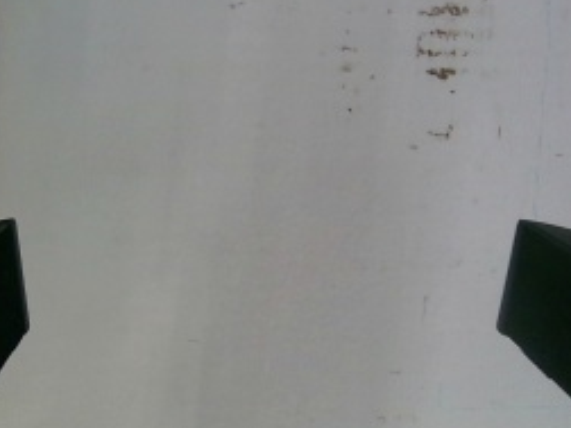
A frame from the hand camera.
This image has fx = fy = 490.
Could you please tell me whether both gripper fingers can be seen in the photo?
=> Yes, both gripper fingers are partly in view.
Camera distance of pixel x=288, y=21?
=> ~262 mm
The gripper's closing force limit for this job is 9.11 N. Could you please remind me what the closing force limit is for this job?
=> The closing force limit for this job is 9.11 N.
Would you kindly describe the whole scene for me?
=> The view shows a plain, pale grey-white surface that looks empty of objects. There are some scuffs and small stains on it, mostly toward the upper right. Dark gripper fingers reach in from the left and right edges.
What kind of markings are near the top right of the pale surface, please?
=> Brown, broken smudges and specks
